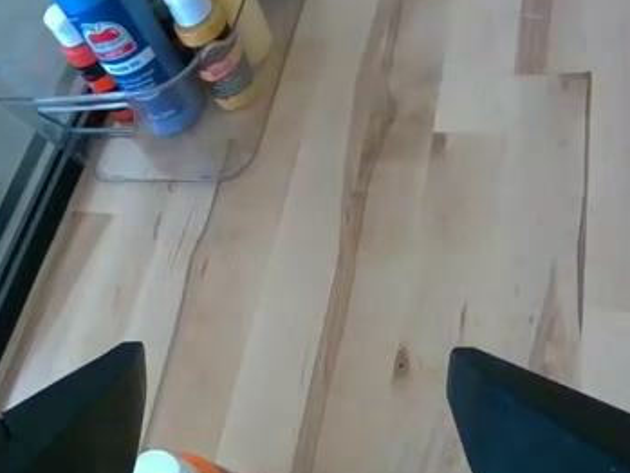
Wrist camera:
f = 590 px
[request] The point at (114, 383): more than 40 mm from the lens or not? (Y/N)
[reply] Y.
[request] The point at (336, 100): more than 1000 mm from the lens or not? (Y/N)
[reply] N.
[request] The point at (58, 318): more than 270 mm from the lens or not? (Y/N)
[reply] Y.
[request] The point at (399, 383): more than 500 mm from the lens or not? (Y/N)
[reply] N.
